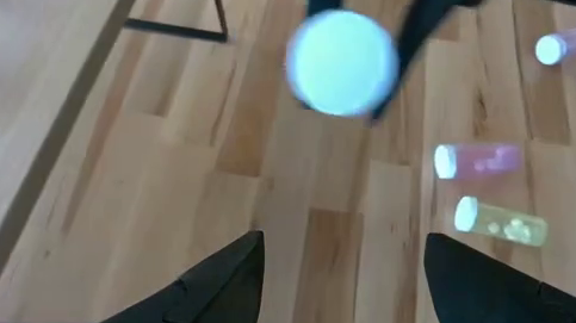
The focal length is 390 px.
> Please tell me the depth of the surface at (361, 53) as seen from the camera. Report lengths in inches.
4 inches
> How far away from the viewer does the surface at (350, 277) sit?
[A] 11 inches
[B] 19 inches
[C] 32 inches
A
> Which one is farther, camera-wise: the surface at (75, 299) or the surface at (575, 88)?
[A] the surface at (75, 299)
[B] the surface at (575, 88)
B
> i need the depth for the surface at (154, 107)
[A] 28 inches
[B] 57 inches
[C] 14 inches
[D] 7 inches
C
> Check whether the distance from the camera to the surface at (218, 212) is below 20 inches.
[A] Yes
[B] No
A
> What depth does the camera see the surface at (136, 228) at?
[A] 7 inches
[B] 12 inches
B
